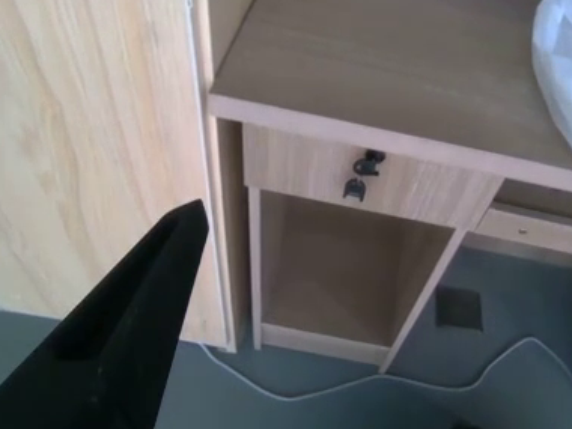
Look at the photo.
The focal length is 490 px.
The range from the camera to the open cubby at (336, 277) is 105.5 cm.
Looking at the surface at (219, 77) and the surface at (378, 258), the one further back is the surface at (378, 258).
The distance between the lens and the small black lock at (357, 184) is 55.4 cm.
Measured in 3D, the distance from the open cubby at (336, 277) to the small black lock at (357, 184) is 53.1 cm.
